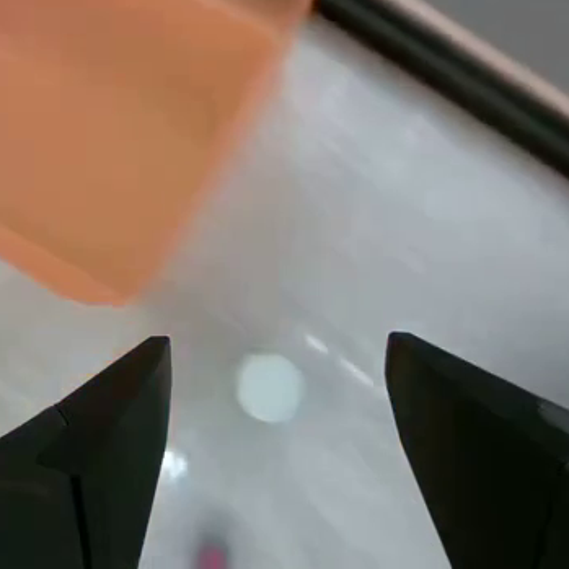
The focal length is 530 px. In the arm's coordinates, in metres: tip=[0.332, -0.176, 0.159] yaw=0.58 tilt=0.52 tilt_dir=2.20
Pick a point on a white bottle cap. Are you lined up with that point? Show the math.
White bottle cap: pixel (271, 387)
Where the gripper would land: (273, 360)
Error right in the picture ≈ -0.001 m
Error up in the picture ≈ -0.014 m
Picture right, in the arm's axes = (cos(yaw), sin(yaw)) = (cos(0.58), sin(0.58)) = (0.836, 0.548)
Picture up, in the arm's axes = (-sin(yaw), cos(yaw)) = (-0.548, 0.836)
Move = error right * picture right + error up * picture up = -0.001 * (0.836, 0.548) + (-0.014) * (-0.548, 0.836) = (0.007, -0.012) m
Goal = tip + move = (0.332, -0.176) + (0.007, -0.012) = (0.339, -0.188) m
Distance to move = sqrt(0.007^2 + (-0.012)^2) = 0.014 m
Lined up (within 0.02 m)? 0.014 < 0.02, so yes
